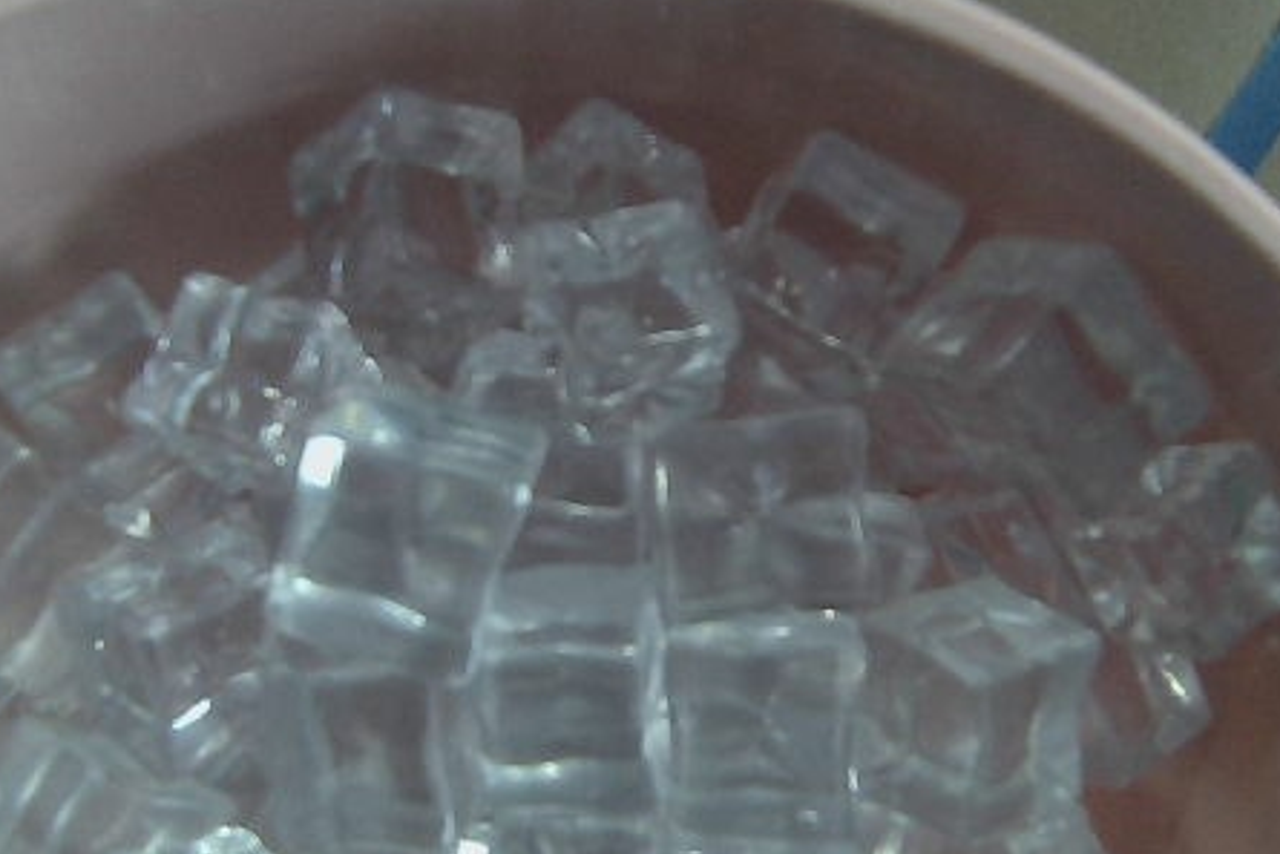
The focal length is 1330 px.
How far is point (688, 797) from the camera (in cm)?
15.5
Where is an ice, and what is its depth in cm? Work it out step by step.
Position in the image: (409, 496)
Opposite edges: (366, 660), (438, 400)
Size in the image = √((438 − 366)² + (660 − 400)²) = 270 px
Real size ≈ 3.0 cm
Distance = focal length × real size ÷ size in the image = 1330 × 3.0 ÷ 270 = 14.8 cm
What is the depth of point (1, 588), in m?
0.162
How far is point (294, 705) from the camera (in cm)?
15.9
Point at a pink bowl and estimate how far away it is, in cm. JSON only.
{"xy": [84, 104], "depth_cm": 11.9}
